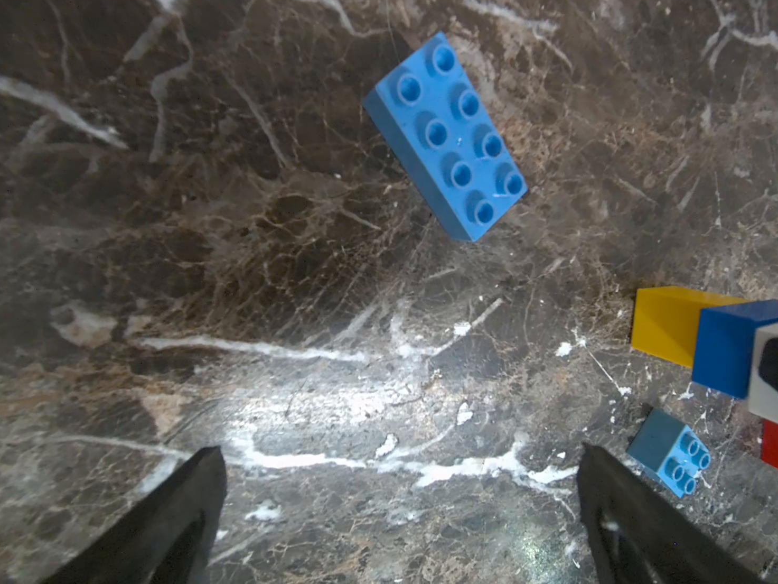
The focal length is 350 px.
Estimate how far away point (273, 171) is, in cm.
12.7
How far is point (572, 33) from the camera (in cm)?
16.2
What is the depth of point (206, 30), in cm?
11.4
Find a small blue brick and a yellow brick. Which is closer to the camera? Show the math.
Small blue brick: pixel (423, 104), depth ≈ 12.2 cm
Yellow brick: pixel (666, 309), depth ≈ 18.0 cm
Depths: 12.2 < 18.0
Answer: small blue brick
